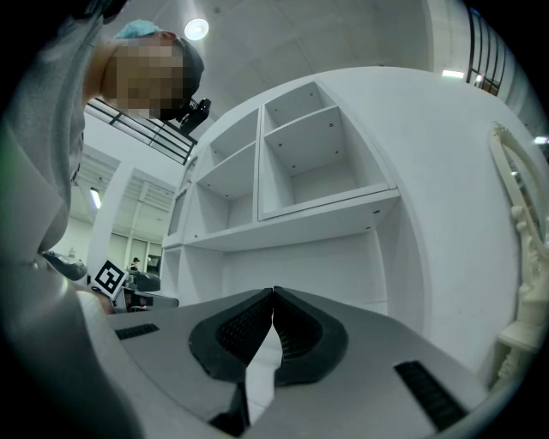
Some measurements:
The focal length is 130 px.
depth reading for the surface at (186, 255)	18.9in
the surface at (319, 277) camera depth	16.9in
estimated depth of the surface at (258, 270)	22.3in
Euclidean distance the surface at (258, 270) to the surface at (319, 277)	10.6in
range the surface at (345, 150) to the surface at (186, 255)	30.4in
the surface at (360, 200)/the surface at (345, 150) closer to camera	The surface at (360, 200)
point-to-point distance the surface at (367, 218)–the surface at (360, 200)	3.6in
